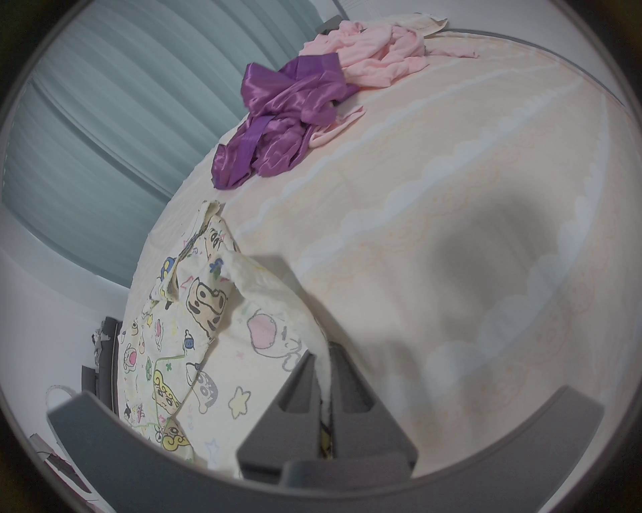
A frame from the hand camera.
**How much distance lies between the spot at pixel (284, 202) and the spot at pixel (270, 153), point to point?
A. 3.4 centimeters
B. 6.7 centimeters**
B

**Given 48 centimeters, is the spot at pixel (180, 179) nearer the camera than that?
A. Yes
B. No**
B

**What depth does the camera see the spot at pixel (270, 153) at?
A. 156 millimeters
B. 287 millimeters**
A

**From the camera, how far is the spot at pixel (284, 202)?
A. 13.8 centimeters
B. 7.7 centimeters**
A

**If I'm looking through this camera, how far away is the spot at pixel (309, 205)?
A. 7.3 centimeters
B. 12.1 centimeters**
B

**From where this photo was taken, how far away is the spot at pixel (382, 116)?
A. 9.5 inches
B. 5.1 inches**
B

